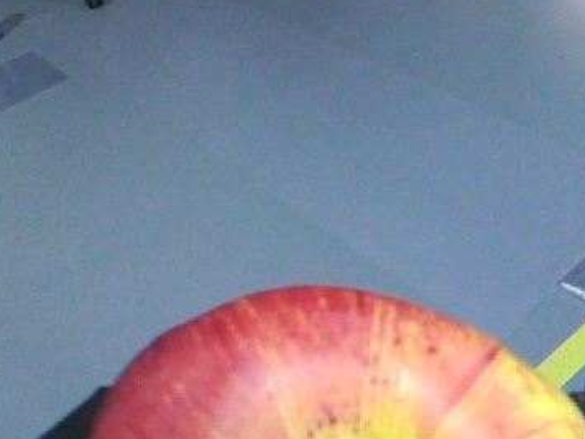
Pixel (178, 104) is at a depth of 226.2 centimetres.
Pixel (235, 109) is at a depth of 219.9 centimetres.
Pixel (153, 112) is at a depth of 225.4 centimetres.
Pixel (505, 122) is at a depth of 194.5 centimetres.
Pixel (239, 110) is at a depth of 218.9 centimetres.
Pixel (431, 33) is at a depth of 232.6 centimetres.
